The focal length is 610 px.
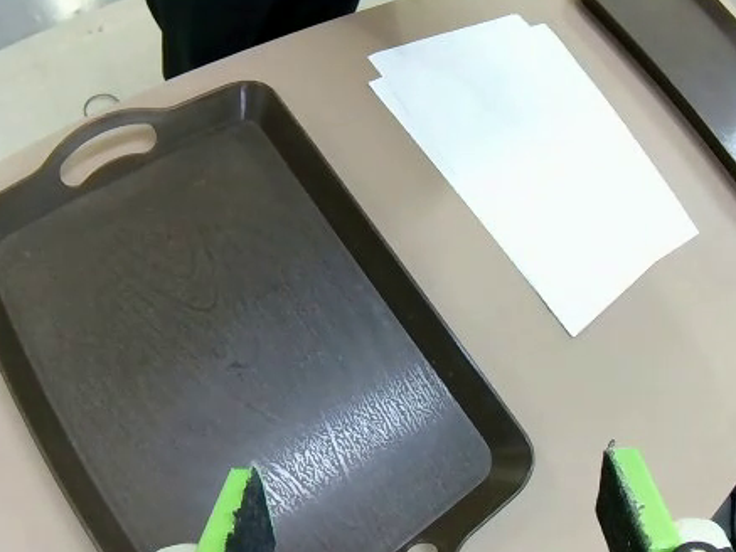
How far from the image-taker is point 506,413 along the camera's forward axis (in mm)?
425

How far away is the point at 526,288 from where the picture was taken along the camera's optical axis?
19.78 inches

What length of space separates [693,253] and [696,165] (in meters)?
0.12

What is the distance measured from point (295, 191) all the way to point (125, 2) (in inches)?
61.12

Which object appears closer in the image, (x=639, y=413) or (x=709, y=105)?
(x=639, y=413)

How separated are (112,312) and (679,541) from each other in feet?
1.30

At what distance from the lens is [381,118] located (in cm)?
53.5

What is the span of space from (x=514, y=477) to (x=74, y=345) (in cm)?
32.6

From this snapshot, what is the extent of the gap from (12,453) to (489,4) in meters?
0.64

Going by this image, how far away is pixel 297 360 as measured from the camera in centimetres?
42.8

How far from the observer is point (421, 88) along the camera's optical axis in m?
0.56

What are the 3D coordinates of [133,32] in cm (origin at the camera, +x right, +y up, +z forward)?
(-69.4, 71.2, 160.6)

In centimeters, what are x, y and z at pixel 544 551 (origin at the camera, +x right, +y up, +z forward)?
(13.3, -21.0, 41.8)

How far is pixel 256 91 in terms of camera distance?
1.594 ft

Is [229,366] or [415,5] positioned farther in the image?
[415,5]

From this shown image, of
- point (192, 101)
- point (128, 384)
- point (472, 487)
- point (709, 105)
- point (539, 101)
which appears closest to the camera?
point (128, 384)

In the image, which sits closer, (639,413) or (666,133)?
(639,413)

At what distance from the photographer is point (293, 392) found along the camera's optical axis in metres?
0.42

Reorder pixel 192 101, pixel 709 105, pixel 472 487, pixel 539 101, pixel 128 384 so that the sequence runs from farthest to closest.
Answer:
pixel 709 105
pixel 539 101
pixel 192 101
pixel 472 487
pixel 128 384

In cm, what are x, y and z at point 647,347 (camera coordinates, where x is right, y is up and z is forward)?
(25.3, -6.5, 51.1)

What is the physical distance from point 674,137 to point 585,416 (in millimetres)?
367

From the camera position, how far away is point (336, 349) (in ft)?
1.44

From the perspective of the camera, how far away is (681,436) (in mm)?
484
